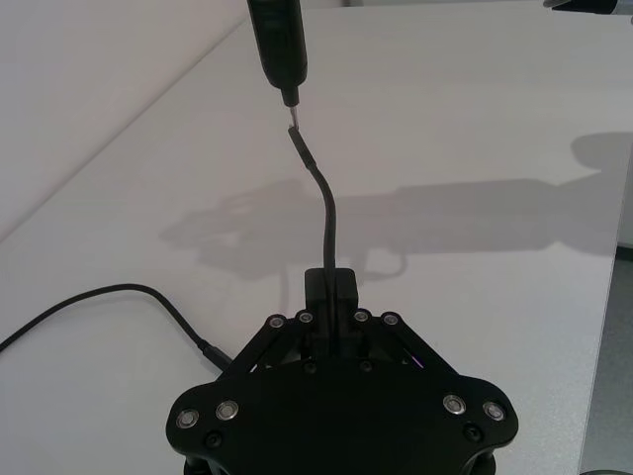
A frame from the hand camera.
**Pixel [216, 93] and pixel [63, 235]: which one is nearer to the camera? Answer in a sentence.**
Between pixel [216, 93] and pixel [63, 235], the lens is nearest to pixel [63, 235].

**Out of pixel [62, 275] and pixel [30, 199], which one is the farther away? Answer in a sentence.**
Measured from the camera, the farther of pixel [62, 275] and pixel [30, 199] is pixel [30, 199].

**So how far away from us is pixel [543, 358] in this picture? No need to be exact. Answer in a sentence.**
In camera coordinates, pixel [543, 358] has a depth of 203 mm.

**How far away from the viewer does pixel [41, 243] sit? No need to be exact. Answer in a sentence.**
The camera is separated from pixel [41, 243] by 367 mm.

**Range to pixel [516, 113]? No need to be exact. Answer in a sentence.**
Relative to the camera, pixel [516, 113] sits at a depth of 339 mm.

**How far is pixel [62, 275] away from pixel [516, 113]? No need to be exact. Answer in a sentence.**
The actual distance between pixel [62, 275] and pixel [516, 113] is close to 418 mm.

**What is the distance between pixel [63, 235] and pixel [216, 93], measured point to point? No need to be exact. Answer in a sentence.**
The 3D distance between pixel [63, 235] and pixel [216, 93] comes to 265 mm.

